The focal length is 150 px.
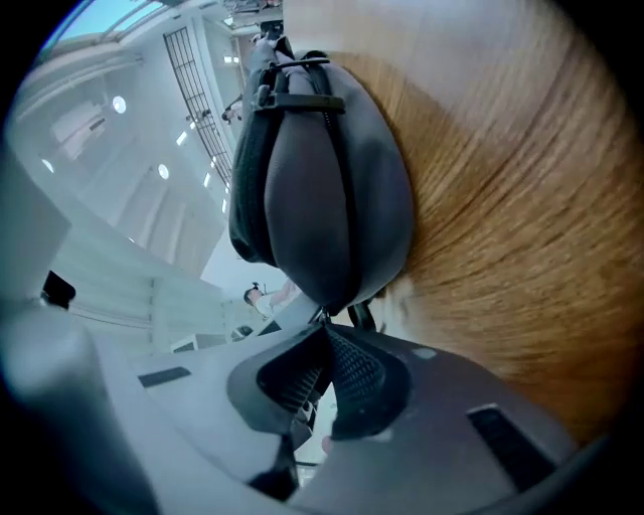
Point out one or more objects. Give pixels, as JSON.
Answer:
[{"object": "backpack", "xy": [311, 171]}]

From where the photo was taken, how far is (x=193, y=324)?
193.5 centimetres

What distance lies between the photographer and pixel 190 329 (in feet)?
6.011

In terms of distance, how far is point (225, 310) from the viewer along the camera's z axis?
3.026m
